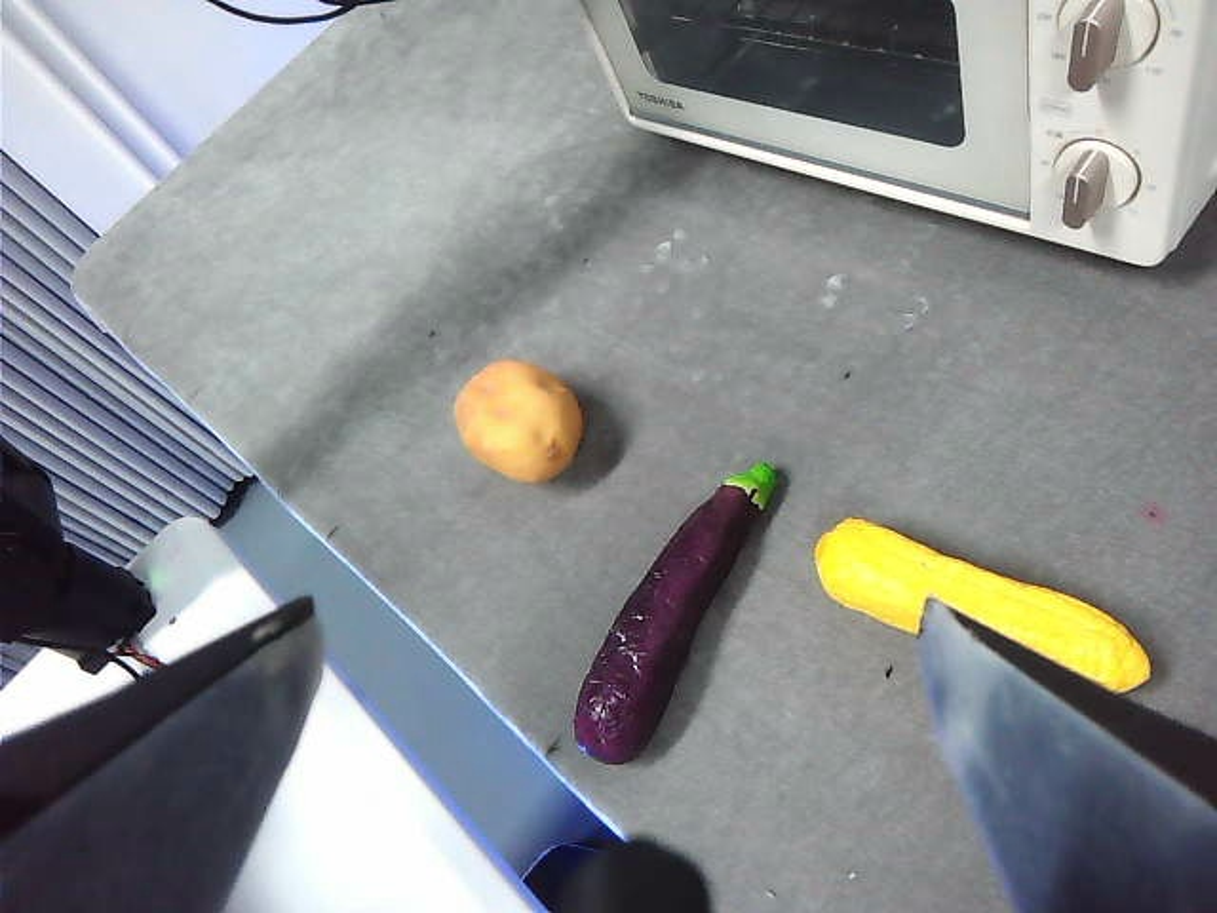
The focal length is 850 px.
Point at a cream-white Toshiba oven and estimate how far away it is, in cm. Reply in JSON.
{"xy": [894, 86], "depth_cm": 42.3}
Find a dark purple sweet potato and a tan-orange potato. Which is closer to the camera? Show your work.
Dark purple sweet potato: pixel (670, 617), depth ≈ 39.3 cm
Tan-orange potato: pixel (518, 421), depth ≈ 45.7 cm
Comparison: 39.3 < 45.7
Closer: dark purple sweet potato
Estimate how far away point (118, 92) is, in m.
1.336
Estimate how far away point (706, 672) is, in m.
0.407
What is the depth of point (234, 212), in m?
0.801
